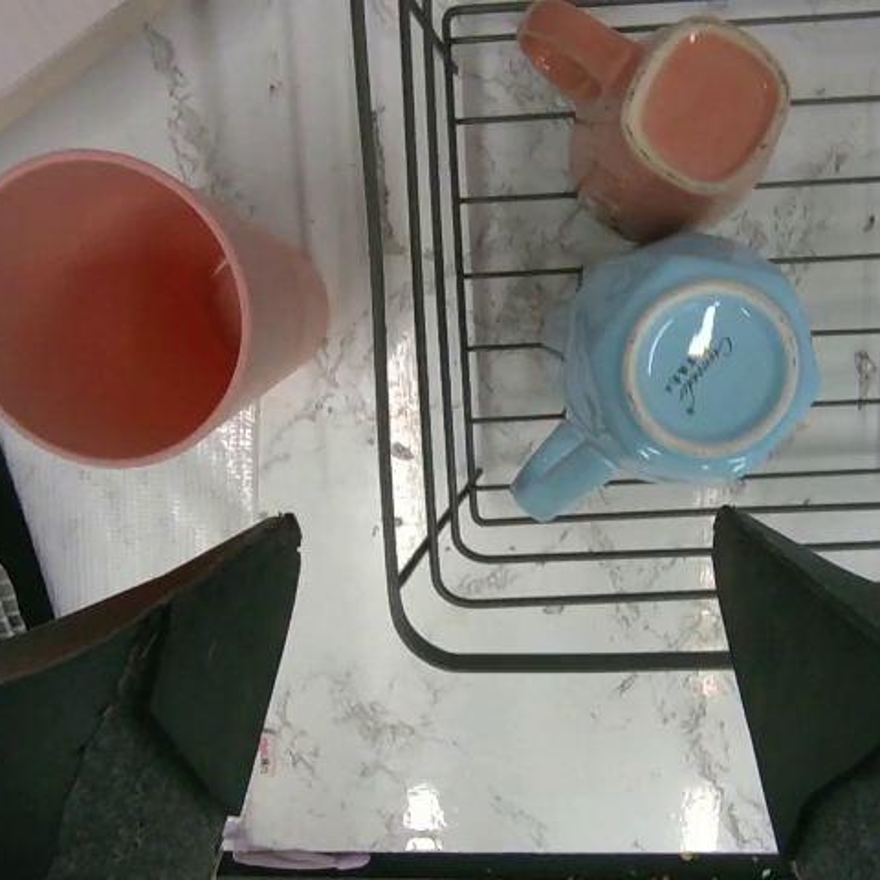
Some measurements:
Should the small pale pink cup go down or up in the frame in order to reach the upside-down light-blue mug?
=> down
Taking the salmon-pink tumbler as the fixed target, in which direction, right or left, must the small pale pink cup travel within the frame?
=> left
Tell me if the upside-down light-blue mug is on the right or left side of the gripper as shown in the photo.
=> right
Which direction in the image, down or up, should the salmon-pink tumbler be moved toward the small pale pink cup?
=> up
